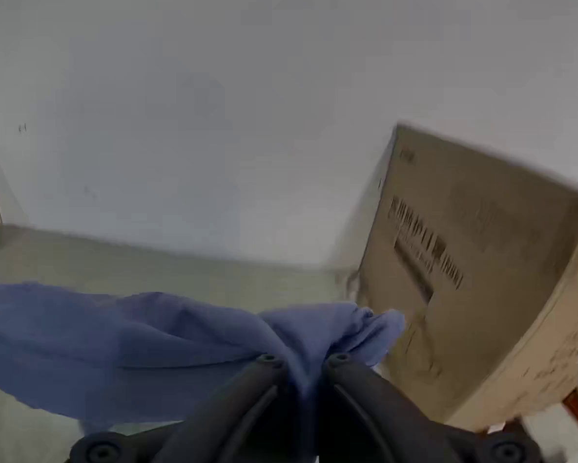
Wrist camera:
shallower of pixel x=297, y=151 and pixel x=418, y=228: Pixel x=418, y=228
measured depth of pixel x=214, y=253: 88cm
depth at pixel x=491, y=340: 30cm
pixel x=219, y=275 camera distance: 78cm
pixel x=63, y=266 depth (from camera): 66cm
